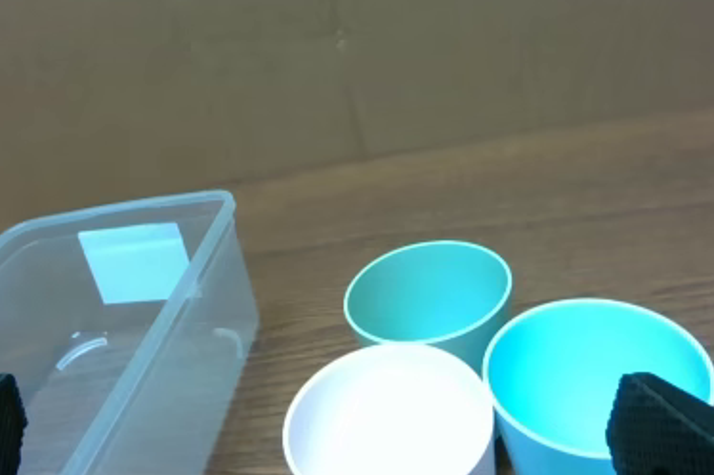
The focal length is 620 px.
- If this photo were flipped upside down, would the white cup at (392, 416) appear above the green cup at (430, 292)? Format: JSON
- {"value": "yes"}
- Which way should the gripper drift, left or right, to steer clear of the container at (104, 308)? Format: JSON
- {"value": "right"}
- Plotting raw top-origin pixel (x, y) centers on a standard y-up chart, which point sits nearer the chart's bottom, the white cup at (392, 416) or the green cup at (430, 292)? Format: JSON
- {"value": "the green cup"}
